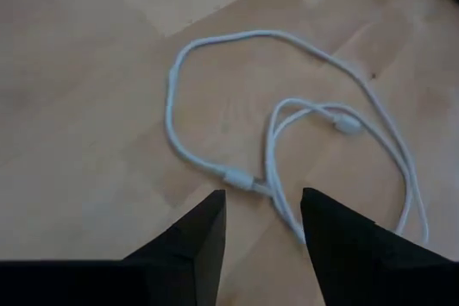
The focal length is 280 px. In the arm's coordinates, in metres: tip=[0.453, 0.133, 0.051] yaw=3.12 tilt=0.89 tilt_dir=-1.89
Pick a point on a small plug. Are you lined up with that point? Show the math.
Small plug: pixel (238, 178)
Going straight down, the gripper lands at: (228, 224)
Gap right in the picture ≈ 0.004 m
Gap up in the picture ≈ 0.023 m
Picture right, in the arm's axes = (cos(yaw), sin(yaw)) = (cos(3.12), sin(3.12)) = (-1.000, 0.022)
Picture up, in the arm's axes = (-sin(yaw), cos(yaw)) = (-0.022, -1.000)
Move = gap right × picture right + gap up × picture up = 0.004 × (-1.000, 0.022) + 0.023 × (-0.022, -1.000) = (-0.005, -0.023) m
New position = tip + move = (0.453, 0.133) + (-0.005, -0.023) = (0.448, 0.110) m
Length of the move = √((-0.005)² + (-0.023)²) = 0.024 m
Lined up (within 0.02 m)? 0.024 ≥ 0.02, so no
